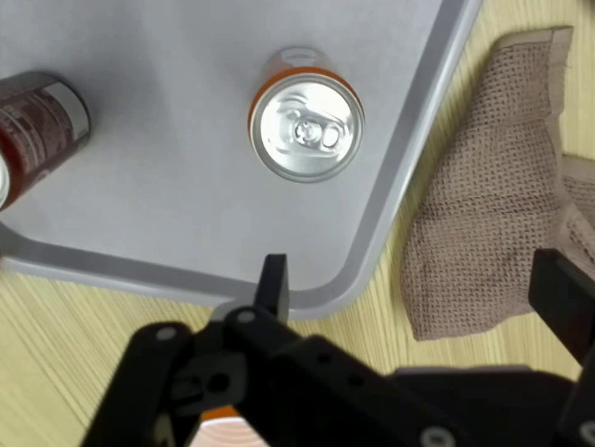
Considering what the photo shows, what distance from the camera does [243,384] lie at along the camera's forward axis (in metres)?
0.109

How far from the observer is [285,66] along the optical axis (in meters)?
0.228

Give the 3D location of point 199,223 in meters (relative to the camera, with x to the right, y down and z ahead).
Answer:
(-0.074, 0.000, 0.348)

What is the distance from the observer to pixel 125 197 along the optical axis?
336 millimetres

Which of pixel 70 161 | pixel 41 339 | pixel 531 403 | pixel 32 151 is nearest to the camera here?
pixel 531 403

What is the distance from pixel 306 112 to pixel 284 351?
14.0 centimetres

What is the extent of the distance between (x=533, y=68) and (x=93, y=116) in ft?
0.971

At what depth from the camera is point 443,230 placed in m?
0.322

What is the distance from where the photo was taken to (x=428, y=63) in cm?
29.4

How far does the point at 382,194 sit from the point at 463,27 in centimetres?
12.3

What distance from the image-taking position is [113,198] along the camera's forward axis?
336 millimetres

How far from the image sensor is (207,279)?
0.367 metres

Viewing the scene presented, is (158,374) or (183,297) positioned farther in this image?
(183,297)

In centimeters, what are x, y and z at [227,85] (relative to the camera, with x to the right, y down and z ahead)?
(-4.6, -9.2, 30.3)

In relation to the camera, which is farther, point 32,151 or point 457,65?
point 457,65

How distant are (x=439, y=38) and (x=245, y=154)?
0.151 meters

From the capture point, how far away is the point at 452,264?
334 millimetres

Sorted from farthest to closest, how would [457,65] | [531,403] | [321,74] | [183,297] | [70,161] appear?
[183,297] > [70,161] > [457,65] > [321,74] > [531,403]

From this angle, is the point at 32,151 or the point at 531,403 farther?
the point at 32,151

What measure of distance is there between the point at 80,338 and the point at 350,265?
0.236 m

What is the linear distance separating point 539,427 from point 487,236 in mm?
257

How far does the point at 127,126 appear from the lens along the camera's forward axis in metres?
0.313

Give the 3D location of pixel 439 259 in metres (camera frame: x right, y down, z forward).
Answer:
(0.108, 0.027, 0.336)
